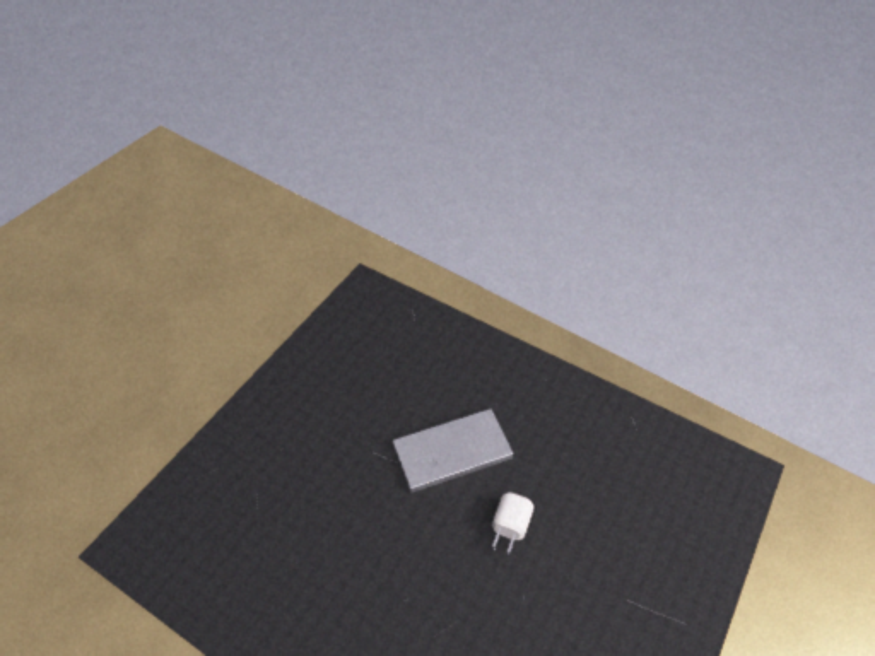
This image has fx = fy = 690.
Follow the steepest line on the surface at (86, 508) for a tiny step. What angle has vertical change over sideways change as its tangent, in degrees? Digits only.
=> 0
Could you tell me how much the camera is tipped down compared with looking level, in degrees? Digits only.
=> 52
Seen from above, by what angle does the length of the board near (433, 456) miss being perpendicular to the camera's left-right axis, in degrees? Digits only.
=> 69
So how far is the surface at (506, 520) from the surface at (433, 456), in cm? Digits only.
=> 9.1
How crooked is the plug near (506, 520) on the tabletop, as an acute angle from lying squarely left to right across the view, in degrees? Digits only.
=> 68
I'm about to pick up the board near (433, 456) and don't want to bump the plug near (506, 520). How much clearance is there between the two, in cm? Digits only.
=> 3.7
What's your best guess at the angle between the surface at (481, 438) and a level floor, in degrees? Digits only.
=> 0
